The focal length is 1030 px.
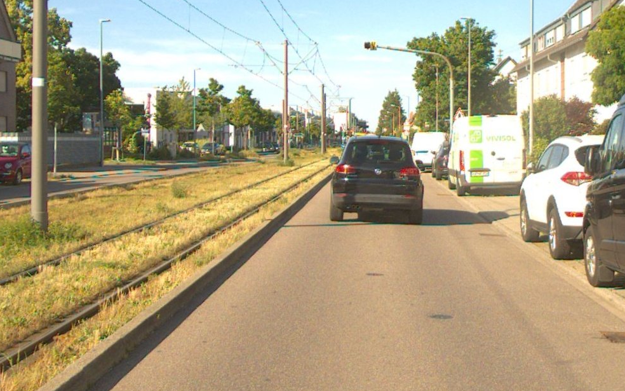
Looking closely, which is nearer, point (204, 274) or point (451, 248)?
point (204, 274)

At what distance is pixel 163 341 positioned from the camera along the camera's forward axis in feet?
26.4

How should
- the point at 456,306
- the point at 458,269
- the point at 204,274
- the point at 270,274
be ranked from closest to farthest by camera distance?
the point at 456,306 < the point at 204,274 < the point at 270,274 < the point at 458,269

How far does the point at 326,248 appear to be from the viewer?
15008 mm

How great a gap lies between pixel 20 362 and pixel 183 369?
138 cm

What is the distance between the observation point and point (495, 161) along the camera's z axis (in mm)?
29247

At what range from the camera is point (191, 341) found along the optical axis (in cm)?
808

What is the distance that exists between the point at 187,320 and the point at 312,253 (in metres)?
5.65

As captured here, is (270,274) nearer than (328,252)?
Yes

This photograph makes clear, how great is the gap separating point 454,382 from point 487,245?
376 inches

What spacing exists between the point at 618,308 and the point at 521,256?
4677mm

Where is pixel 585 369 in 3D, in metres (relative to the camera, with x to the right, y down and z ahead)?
(1.93, 1.18, 7.20)

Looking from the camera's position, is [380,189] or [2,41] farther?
[2,41]

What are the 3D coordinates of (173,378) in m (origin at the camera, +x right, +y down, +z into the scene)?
(-0.89, 1.12, 6.79)

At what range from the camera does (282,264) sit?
13.2 meters

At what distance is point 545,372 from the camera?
23.0ft

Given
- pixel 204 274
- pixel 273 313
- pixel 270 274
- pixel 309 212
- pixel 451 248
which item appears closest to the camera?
pixel 273 313

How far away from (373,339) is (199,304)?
2264mm

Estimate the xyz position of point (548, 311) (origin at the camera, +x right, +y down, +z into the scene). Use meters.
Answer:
(2.23, 1.04, 9.63)

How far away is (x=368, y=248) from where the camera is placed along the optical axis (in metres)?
15.1

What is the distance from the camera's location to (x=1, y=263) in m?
13.4

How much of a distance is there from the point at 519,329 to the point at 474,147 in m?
21.0

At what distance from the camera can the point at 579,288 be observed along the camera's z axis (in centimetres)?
1130
